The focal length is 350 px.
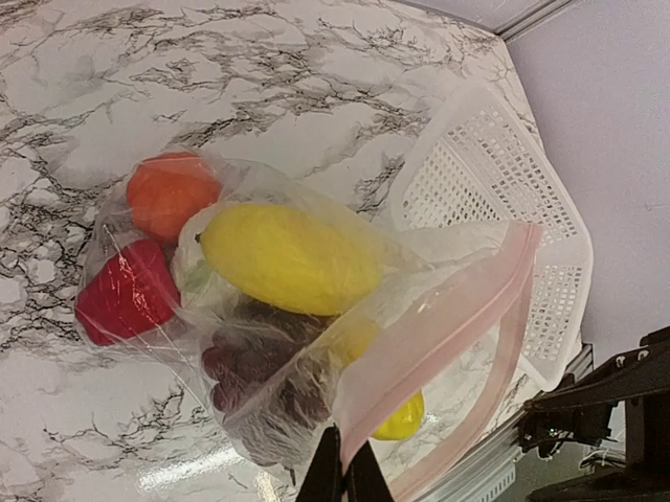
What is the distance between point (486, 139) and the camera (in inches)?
17.21

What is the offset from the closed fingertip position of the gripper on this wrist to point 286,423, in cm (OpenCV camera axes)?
(-3.5, 5.0, 11.0)

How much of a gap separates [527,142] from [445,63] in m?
0.207

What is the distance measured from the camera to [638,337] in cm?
53.8

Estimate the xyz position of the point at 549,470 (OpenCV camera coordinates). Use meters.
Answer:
(0.417, 0.426, 0.538)

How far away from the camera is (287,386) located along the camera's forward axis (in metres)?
0.209

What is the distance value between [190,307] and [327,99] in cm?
28.4

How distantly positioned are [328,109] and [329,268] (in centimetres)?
25.2

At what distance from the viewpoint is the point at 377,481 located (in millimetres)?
64

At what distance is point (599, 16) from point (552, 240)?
0.481 m

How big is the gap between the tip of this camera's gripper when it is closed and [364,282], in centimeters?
13.5

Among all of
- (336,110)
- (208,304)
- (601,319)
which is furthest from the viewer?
(601,319)

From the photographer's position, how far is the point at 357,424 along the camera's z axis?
0.088 metres

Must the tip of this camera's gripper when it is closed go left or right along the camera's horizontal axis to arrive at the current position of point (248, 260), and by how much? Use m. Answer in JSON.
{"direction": "left", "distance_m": 0.056}

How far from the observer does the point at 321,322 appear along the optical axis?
0.233 m

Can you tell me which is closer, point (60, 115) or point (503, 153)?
point (60, 115)

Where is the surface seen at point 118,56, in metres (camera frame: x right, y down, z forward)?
(-0.235, -0.212, 0.280)

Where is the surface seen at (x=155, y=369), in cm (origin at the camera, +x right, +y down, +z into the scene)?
(-16.6, 10.0, 27.6)

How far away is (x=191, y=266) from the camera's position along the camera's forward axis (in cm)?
23.2

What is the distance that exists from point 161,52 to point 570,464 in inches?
40.00

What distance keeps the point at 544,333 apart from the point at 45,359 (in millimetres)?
593

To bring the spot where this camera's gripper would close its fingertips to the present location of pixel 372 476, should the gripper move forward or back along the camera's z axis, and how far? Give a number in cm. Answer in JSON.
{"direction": "back", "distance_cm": 2.7}

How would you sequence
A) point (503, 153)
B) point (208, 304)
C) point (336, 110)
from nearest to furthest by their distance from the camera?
1. point (208, 304)
2. point (336, 110)
3. point (503, 153)

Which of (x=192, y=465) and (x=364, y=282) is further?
(x=192, y=465)

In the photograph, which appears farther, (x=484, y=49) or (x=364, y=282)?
(x=484, y=49)

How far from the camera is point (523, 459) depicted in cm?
49.7

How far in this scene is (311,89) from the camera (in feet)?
1.252
